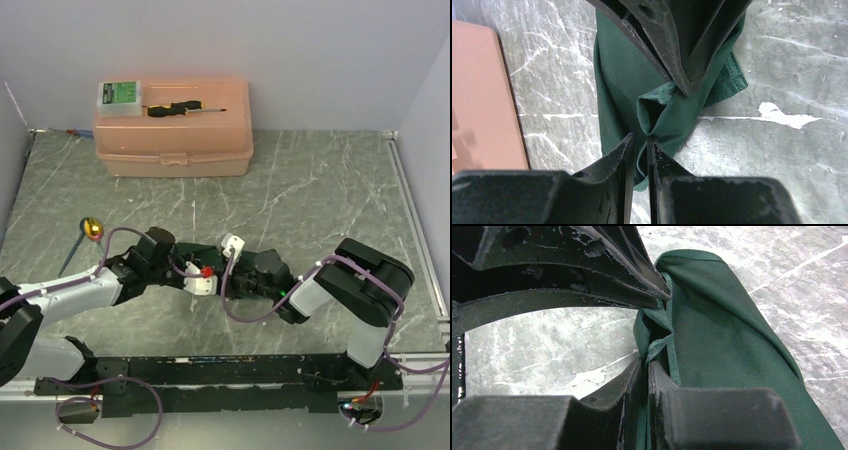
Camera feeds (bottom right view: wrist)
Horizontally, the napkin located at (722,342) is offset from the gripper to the right.
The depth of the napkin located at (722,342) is 175 millimetres.
